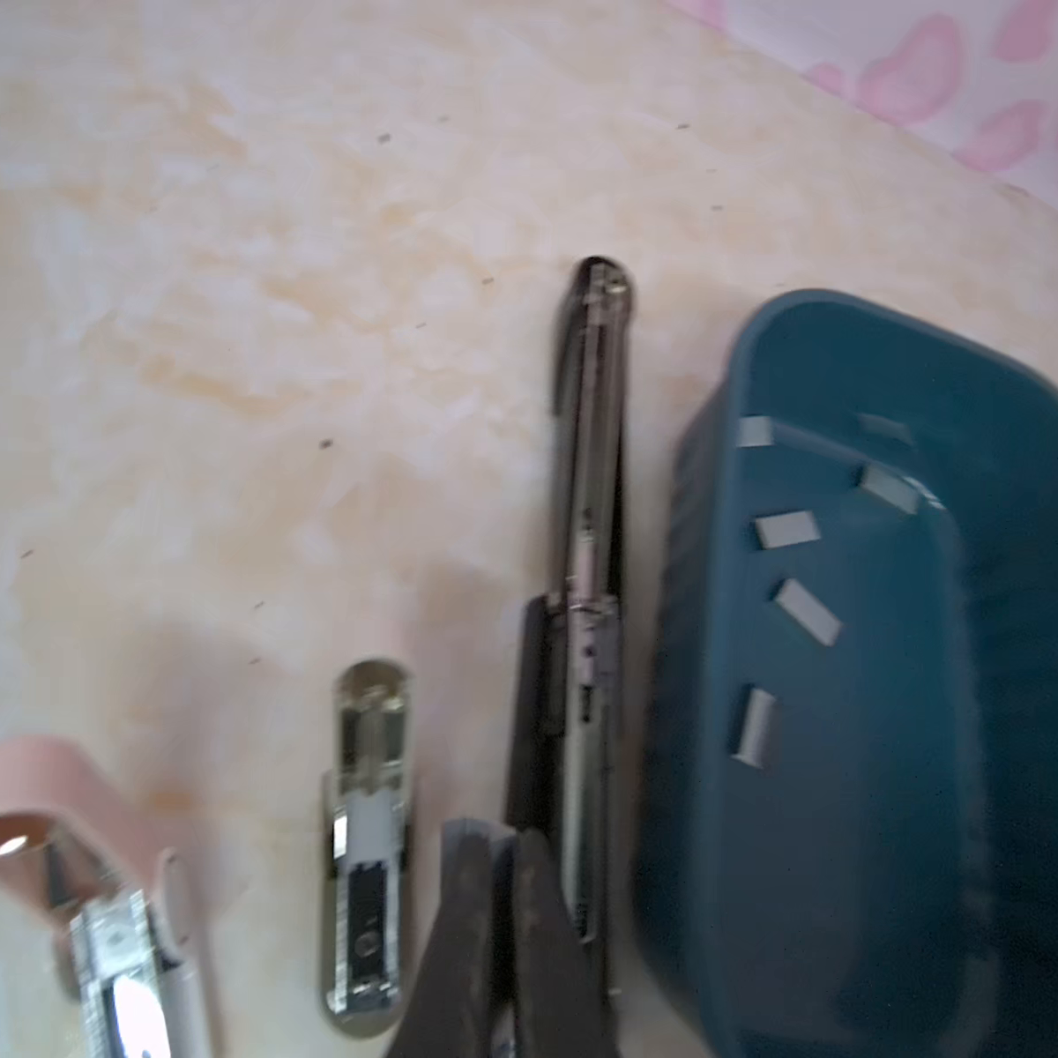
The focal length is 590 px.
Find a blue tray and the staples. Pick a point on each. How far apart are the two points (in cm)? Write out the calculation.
Blue tray: at (1046, 697), depth: about 22.9 cm
Staples: at (808, 611), depth: about 23.9 cm
Gap in the image plane: about 9.2 cm
Depth gap = 23.9 - 22.9 = 1.0 cm
Straight-line distance = sqrt(gap in the image plane^2 + depth gap^2) = sqrt(9.2^2 + 1.0^2) = 9.3 cm
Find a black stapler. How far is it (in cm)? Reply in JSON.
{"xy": [591, 512], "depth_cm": 21.1}
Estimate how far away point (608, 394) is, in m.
0.227
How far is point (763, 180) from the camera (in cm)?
33.6
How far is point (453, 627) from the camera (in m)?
0.214
